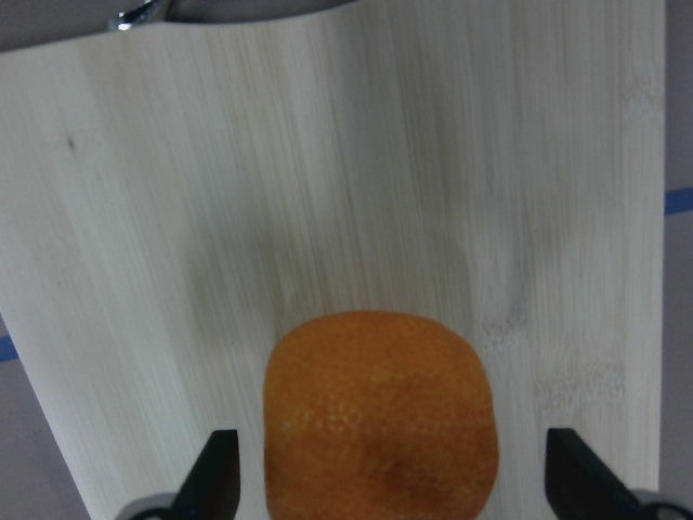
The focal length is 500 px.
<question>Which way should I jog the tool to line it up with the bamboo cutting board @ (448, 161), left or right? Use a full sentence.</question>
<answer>To reach the bamboo cutting board @ (448, 161), the hand has to go right.</answer>
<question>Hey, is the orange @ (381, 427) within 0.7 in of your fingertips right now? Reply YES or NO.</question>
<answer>NO.</answer>
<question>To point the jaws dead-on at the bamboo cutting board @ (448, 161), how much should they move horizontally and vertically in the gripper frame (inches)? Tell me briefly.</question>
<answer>You'd move 0.8 in to the right and 3.5 in up.</answer>
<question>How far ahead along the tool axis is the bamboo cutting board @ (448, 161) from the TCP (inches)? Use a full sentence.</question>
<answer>Along the tool axis, the bamboo cutting board @ (448, 161) sits beyond the tool tip by 0.4 in.</answer>
